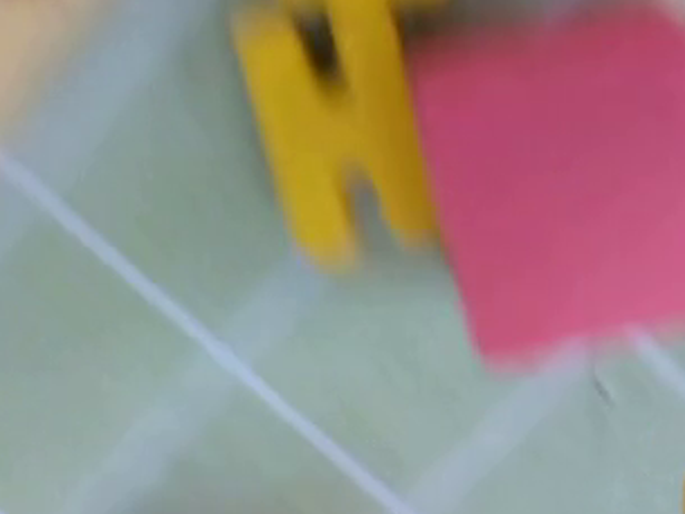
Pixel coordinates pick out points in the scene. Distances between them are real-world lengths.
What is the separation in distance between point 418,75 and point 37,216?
0.07 meters

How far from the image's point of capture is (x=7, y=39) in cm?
20.7

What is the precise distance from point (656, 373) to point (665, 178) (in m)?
0.05

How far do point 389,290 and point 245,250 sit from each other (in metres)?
0.02

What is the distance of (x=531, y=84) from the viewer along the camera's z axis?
16.9 centimetres

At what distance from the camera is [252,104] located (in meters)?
0.21

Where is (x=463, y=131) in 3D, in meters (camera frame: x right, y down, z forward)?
(0.015, -0.016, 0.172)

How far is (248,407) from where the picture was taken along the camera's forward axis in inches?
8.75

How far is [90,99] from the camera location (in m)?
0.21

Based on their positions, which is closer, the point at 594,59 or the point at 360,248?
the point at 594,59

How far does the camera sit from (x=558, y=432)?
21.9 centimetres

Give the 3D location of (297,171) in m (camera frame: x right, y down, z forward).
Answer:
(-0.006, -0.012, 0.199)

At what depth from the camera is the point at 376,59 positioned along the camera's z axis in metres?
0.19

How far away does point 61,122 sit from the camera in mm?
212

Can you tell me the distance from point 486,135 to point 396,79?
24mm

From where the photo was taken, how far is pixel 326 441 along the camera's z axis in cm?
22.3

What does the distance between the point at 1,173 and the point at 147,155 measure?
23mm

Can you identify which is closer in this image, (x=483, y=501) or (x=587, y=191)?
(x=587, y=191)

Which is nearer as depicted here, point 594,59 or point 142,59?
point 594,59

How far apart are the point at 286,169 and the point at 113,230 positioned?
3.4 centimetres

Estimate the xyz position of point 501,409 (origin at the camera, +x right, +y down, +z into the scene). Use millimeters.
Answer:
(26, 25, 218)
